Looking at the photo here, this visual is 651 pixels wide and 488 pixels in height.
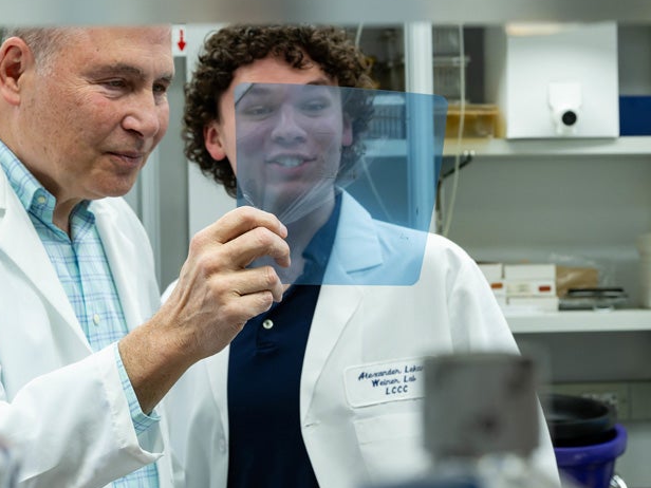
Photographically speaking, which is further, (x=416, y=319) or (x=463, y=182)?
(x=463, y=182)

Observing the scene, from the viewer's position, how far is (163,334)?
1.20 m

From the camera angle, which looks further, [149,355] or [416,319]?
[416,319]

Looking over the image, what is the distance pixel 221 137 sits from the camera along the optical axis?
191cm

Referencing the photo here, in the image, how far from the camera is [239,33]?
1867mm

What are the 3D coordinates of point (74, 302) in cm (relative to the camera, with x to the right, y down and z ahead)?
(-37, 9, 158)

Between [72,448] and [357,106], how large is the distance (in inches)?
21.1

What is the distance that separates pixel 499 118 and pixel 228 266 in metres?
1.97

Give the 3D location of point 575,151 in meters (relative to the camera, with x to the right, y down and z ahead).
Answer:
(0.68, -0.25, 3.06)

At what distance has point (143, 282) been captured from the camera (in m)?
1.81

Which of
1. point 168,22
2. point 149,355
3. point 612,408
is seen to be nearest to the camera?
point 168,22

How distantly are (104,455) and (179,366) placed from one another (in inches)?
5.1

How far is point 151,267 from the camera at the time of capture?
6.21 ft

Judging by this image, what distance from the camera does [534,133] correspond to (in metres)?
3.04

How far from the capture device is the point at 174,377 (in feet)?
3.93

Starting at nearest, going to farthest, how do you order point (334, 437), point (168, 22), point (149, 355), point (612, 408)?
1. point (168, 22)
2. point (149, 355)
3. point (334, 437)
4. point (612, 408)

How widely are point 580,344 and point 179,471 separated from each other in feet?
6.99

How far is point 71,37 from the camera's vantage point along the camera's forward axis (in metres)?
1.50

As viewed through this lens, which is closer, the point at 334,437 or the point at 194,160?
the point at 334,437

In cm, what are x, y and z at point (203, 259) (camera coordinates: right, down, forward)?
(-14, 2, 128)

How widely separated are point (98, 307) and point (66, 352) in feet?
0.51

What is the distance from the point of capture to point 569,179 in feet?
11.7

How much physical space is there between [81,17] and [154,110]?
2.48ft
